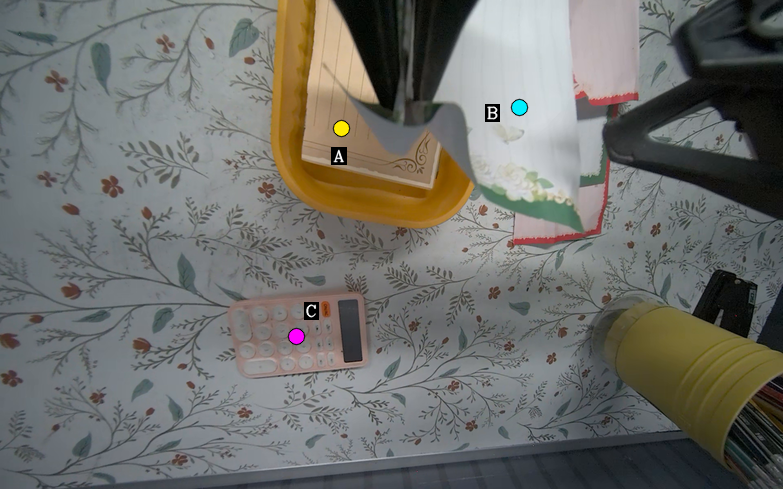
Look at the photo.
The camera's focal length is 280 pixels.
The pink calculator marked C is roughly 0.087 m across.
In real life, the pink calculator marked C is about 0.144 m long.
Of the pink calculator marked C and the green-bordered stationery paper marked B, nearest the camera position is the green-bordered stationery paper.
